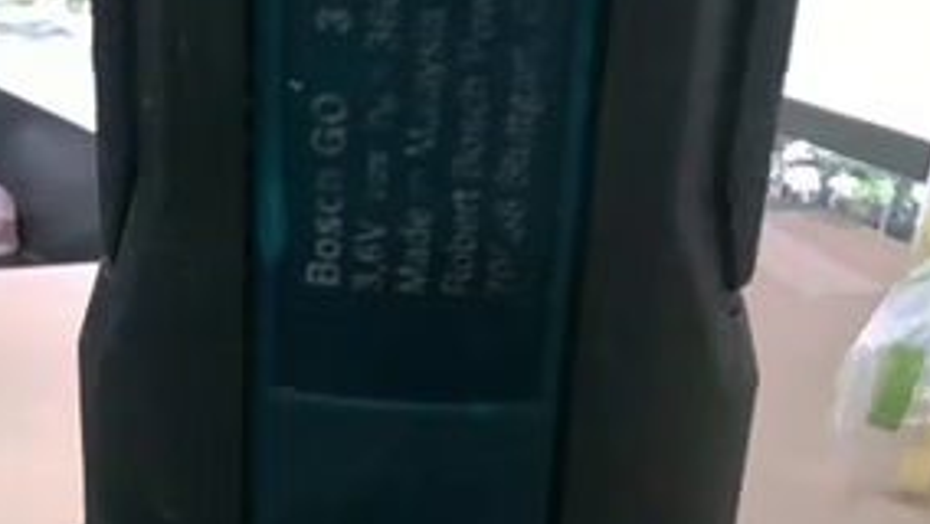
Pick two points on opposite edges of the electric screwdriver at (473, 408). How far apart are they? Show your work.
Real span: about 3.5 cm
Endpoints: (86, 406), (747, 410)
Span in the image = sqrt((747 - 86)^2 + (410 - 406)^2) = 661 px
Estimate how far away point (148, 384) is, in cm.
6.5
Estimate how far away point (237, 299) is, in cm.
6.2
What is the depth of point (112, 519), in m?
0.070
